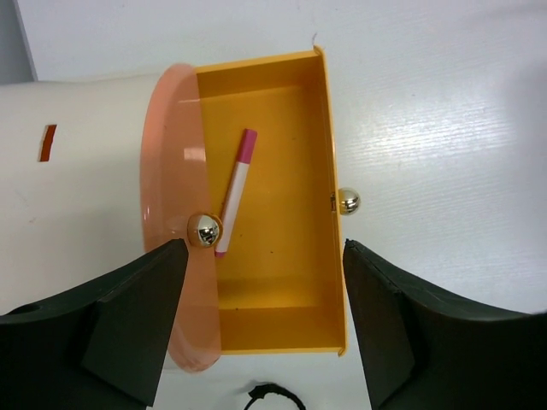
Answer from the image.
**Question:** fingertips—the small metal knob located at (348,196) distance? A rough figure will do.
**Answer:** around 13cm

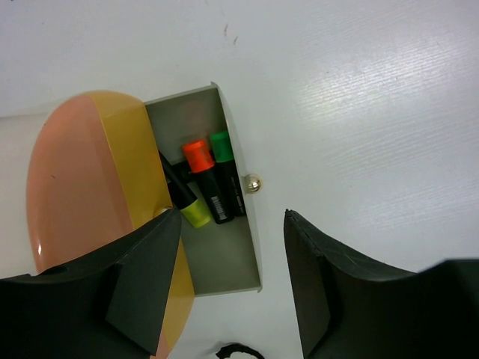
**Question:** fingertips—the orange-capped highlighter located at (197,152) distance? A rough figure will do.
**Answer:** around 19cm

